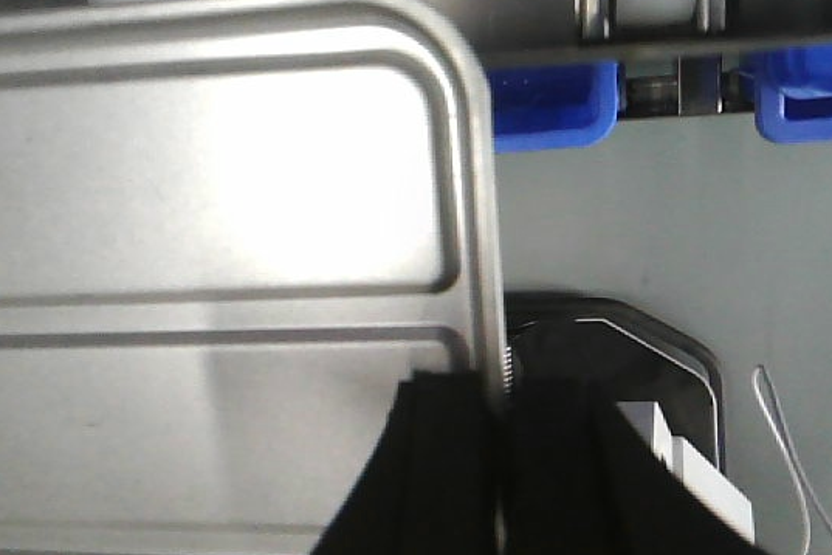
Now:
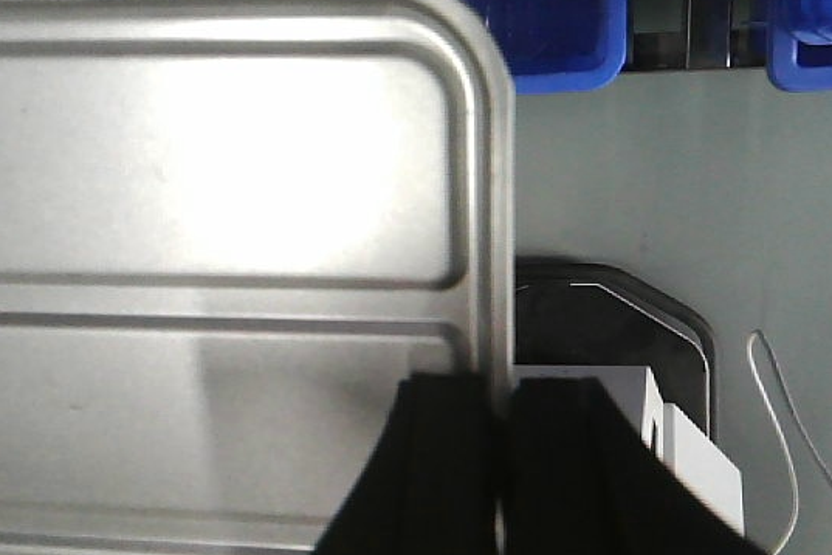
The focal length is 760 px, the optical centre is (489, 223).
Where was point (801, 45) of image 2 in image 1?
[788, 100]
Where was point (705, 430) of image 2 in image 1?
[715, 464]
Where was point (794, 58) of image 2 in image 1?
[781, 112]
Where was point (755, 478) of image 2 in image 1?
[768, 511]
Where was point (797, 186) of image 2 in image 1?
[795, 218]
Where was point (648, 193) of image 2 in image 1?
[648, 228]
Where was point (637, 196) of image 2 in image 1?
[638, 232]
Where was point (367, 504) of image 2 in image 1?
on the gripper
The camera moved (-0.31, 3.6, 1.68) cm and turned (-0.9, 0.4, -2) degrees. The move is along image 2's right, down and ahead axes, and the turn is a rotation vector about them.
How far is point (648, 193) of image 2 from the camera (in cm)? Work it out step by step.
Same point in image 1: (648, 228)
Lens distortion: small
With the camera's turn undone = (648, 228) rotated by (0.9, -0.4, 2) degrees = (642, 222)
Disparity in y = 222 - 193 = 29 px
Pixels from centre = 222 - 223 = -1 px
Depth = (focal length · move down - pixels from centre · move ahead) / disparity = (760 · 3.6 - (-1) · 1.68) / 29 = (2736 - (-1.68)) / 29 = 2737.68 / 29 = 94.4 cm
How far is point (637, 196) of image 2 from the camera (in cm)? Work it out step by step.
Same point in image 1: (638, 232)
Lens distortion: small
With the camera's turn undone = (638, 232) rotated by (0.9, -0.4, 2) degrees = (632, 225)
Disparity in y = 225 - 196 = 29 px
Pixels from centre = 225 - 223 = 2 px
Depth = (focal length · move down - pixels from centre · move ahead) / disparity = (760 · 3.6 - 2 · 1.68) / 29 = (2736 - 3.36) / 29 = 2732.64 / 29 = 94.2 cm
